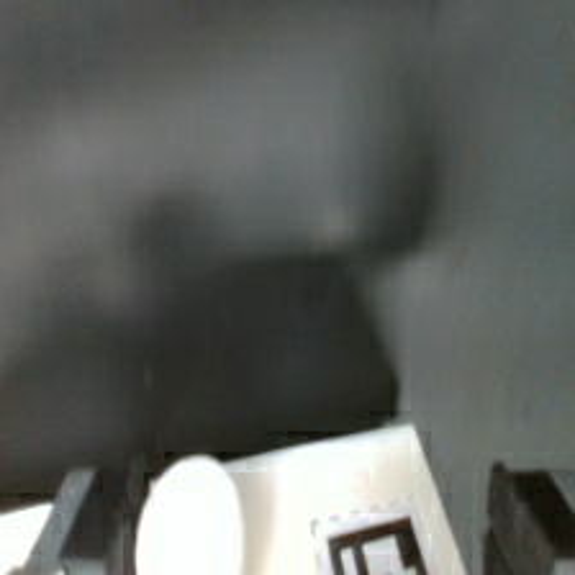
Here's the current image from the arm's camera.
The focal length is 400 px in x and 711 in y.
The camera is separated from the surface at x=299, y=109 by 81 mm.
The distance between the camera and the surface at x=142, y=260 comes out to 85 mm.
Looking at the surface at x=124, y=222 and the surface at x=383, y=350, the one further back is the surface at x=383, y=350.
The camera sees the surface at x=429, y=139 at a depth of 91 mm.
The distance from the camera to the surface at x=232, y=55 is 76 mm.
The z-distance from the camera to the surface at x=211, y=252 is 88 mm.
